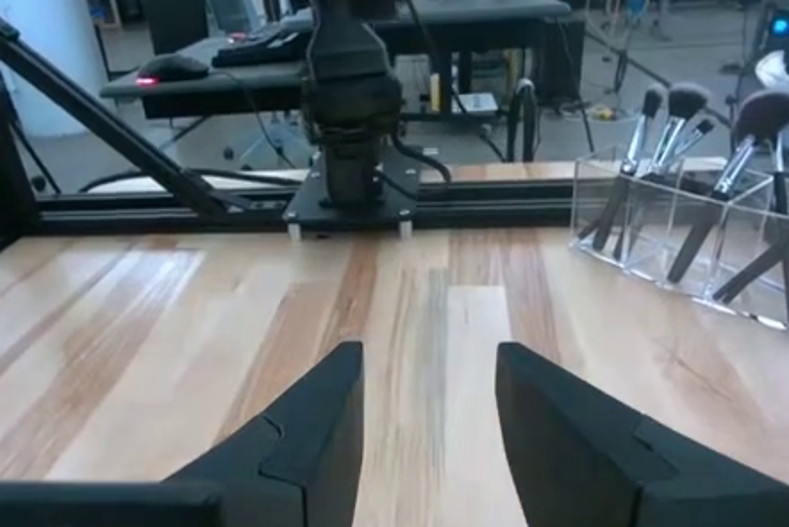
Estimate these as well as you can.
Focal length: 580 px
(1) From the tips of the fingers, how far is it to the makeup brush at x=772, y=108?
Solution: 41 centimeters
